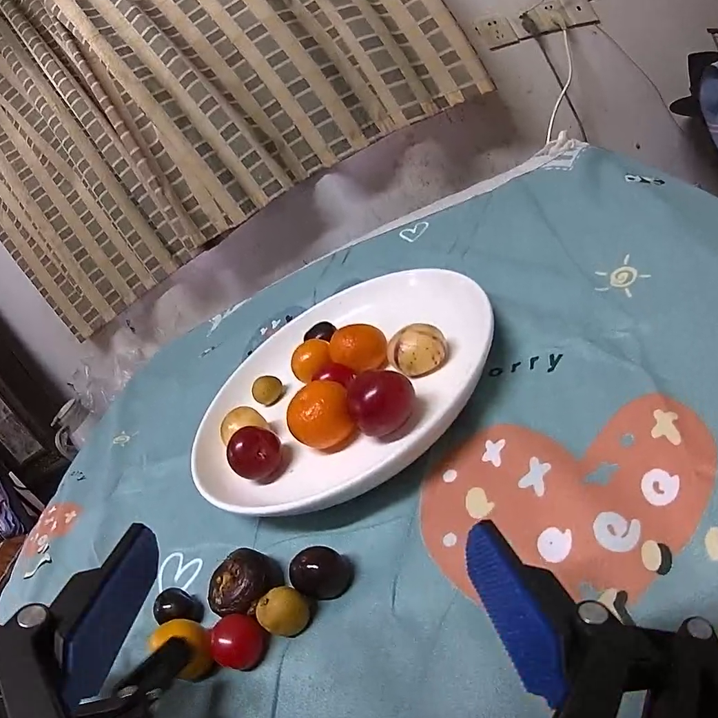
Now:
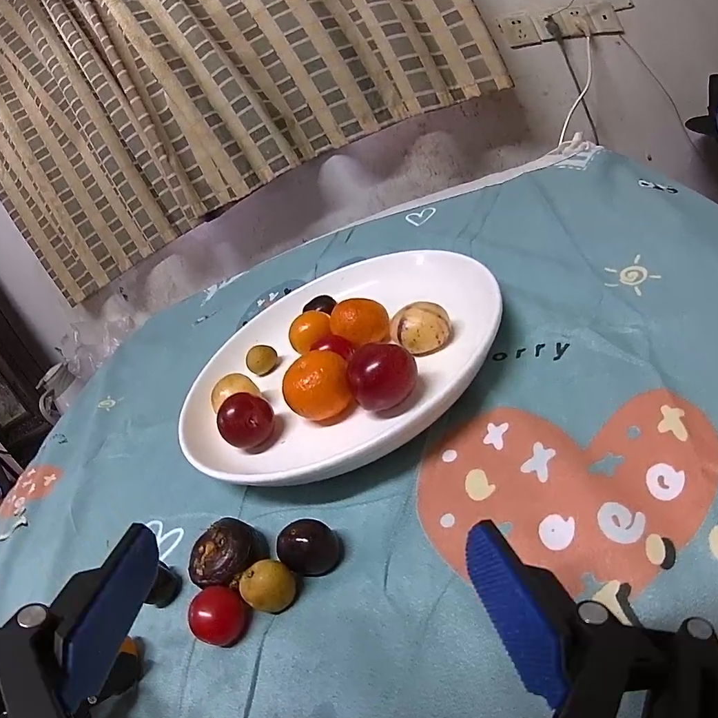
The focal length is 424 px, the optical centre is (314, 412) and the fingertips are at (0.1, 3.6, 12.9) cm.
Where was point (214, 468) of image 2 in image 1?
[227, 502]
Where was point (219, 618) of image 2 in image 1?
[239, 644]
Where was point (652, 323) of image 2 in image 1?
[644, 325]
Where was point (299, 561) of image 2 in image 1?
[311, 587]
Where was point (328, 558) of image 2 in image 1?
[338, 582]
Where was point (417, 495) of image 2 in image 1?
[420, 516]
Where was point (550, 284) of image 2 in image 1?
[541, 293]
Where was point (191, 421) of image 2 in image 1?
[202, 455]
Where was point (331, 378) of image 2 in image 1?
[333, 408]
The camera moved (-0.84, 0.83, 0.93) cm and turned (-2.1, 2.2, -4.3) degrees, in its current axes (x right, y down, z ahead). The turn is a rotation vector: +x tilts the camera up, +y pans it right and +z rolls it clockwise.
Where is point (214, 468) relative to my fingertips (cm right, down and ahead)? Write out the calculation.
In image 1: (227, 502)
Lens distortion: too large to triangulate
Estimated depth ≈ 26.0 cm
Right of the camera ≈ -6.3 cm
Down from the camera ≈ 3.6 cm
Offset = (right, down, depth) - fingertips = (-6.3, 3.6, 26.0) - (0.1, 3.6, 12.9) = (-6.4, 0.0, 13.1) cm
Would closing now pinch that exact spot? no
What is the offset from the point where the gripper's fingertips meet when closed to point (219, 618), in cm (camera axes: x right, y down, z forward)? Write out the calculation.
In image 1: (239, 644)
Lens distortion: too large to triangulate
Estimated depth ≈ 18.2 cm
Right of the camera ≈ -4.5 cm
Down from the camera ≈ 9.9 cm
Offset = (right, down, depth) - fingertips = (-4.5, 9.9, 18.2) - (0.1, 3.6, 12.9) = (-4.6, 6.3, 5.3) cm
Would closing now pinch that exact spot? no
